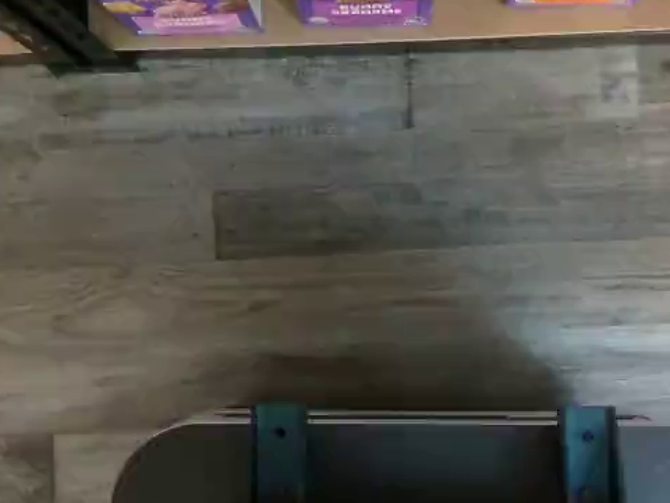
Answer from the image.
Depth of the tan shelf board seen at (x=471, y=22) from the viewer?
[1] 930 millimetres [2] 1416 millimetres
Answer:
1
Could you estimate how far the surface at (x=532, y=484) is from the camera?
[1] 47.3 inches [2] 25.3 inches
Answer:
2
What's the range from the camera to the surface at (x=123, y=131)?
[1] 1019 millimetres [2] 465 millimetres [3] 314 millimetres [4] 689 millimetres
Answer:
1
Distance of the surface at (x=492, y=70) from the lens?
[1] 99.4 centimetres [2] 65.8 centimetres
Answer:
1
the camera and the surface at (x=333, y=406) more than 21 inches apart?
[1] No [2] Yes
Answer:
2
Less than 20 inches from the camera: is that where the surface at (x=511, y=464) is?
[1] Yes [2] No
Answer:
2
